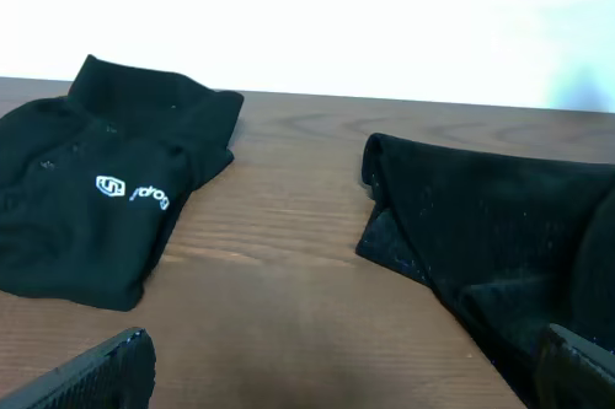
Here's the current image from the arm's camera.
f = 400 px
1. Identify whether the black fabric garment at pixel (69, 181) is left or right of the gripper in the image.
Should be left.
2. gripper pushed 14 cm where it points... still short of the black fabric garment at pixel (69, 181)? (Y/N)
Y
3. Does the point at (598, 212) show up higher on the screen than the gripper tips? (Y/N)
Y.
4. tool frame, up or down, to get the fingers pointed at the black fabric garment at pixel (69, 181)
The gripper should go down.
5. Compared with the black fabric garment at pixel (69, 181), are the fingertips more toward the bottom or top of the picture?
The fingertips are closer to the bottom edge than the black fabric garment at pixel (69, 181).
